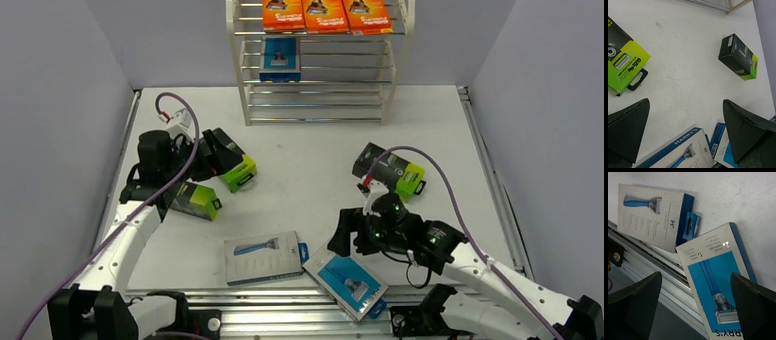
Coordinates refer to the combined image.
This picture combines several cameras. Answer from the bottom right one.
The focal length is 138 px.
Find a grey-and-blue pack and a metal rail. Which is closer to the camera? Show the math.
Grey-and-blue pack: at (651, 214), depth ≈ 27.9 cm
Metal rail: at (669, 281), depth ≈ 33.5 cm
Comparison: 27.9 < 33.5
Closer to the camera: grey-and-blue pack
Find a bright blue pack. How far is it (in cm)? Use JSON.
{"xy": [719, 291], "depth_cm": 23.0}
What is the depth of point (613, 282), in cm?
46.7
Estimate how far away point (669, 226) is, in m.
0.261
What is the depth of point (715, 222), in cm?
25.1
